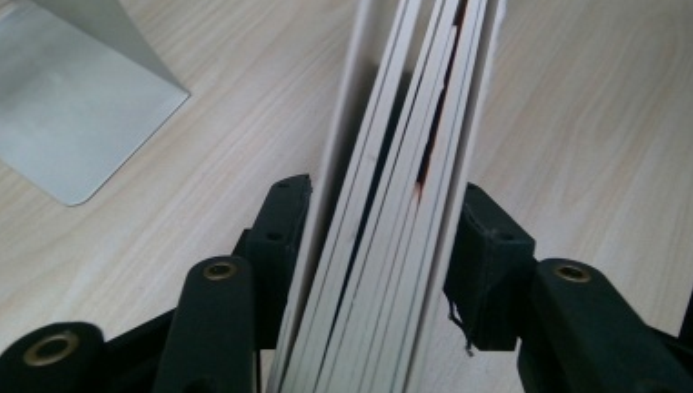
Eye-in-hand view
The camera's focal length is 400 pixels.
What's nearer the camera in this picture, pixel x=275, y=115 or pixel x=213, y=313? Pixel x=213, y=313
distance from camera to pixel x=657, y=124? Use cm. 22.8 centimetres
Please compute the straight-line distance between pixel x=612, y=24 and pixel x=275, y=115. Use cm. 23.0 centimetres
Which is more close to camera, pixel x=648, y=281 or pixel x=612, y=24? Pixel x=648, y=281
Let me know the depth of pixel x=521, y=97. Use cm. 23.1 centimetres
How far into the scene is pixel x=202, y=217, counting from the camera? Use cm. 19.1 centimetres
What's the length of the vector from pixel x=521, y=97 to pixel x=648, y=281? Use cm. 11.5 centimetres
